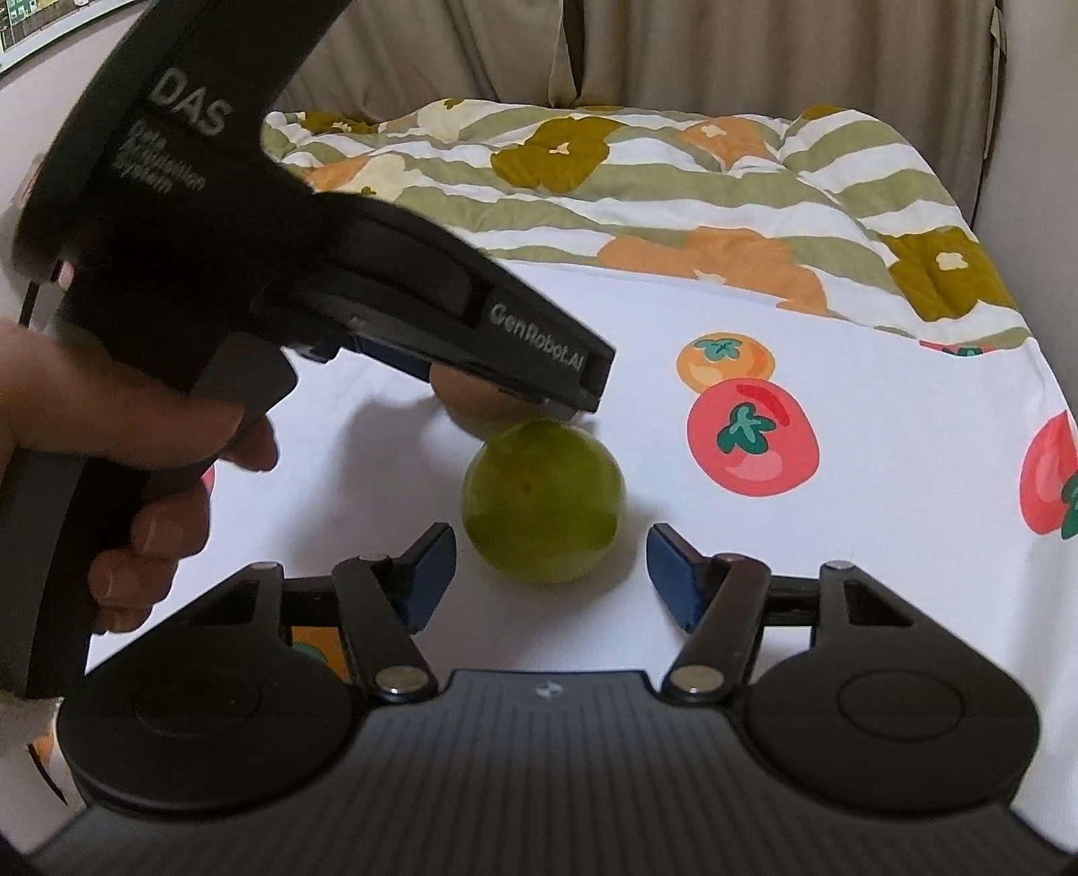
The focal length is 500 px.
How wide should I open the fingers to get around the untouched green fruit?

roughly 5.0 cm

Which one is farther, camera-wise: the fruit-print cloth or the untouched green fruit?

the fruit-print cloth

